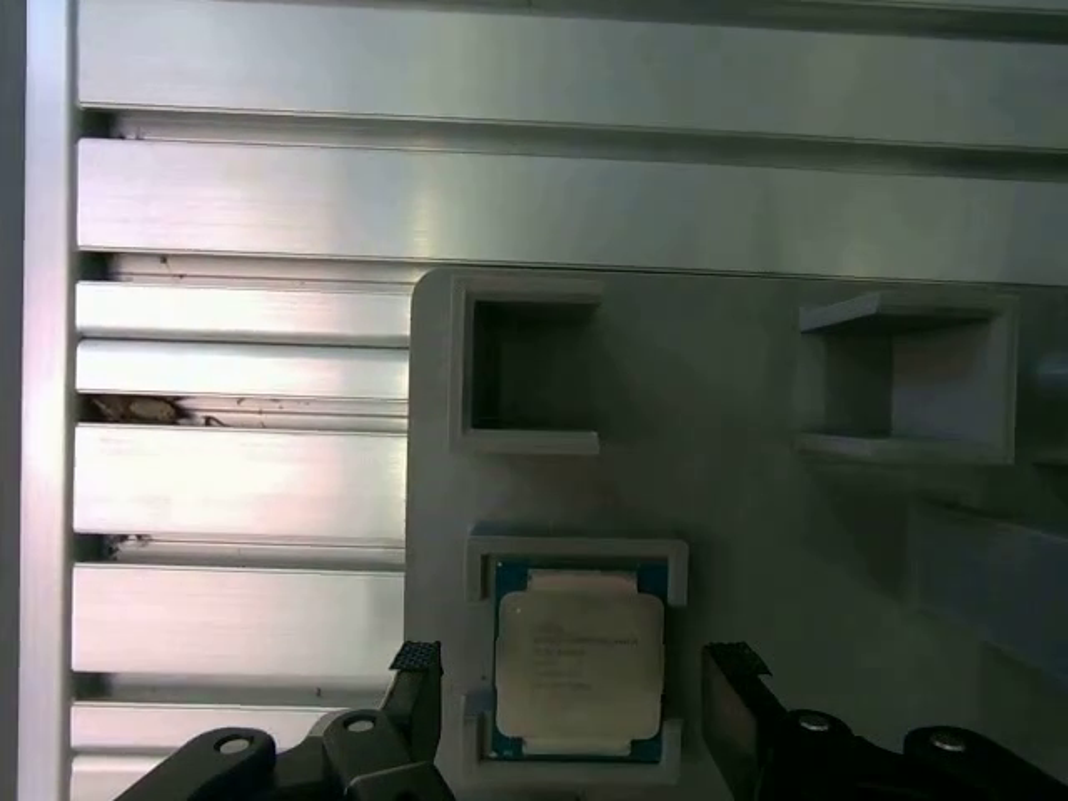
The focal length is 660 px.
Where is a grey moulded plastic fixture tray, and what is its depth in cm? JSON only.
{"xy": [910, 367], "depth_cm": 17.5}
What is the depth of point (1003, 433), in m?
0.145
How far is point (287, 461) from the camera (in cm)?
18.6
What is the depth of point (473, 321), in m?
0.146
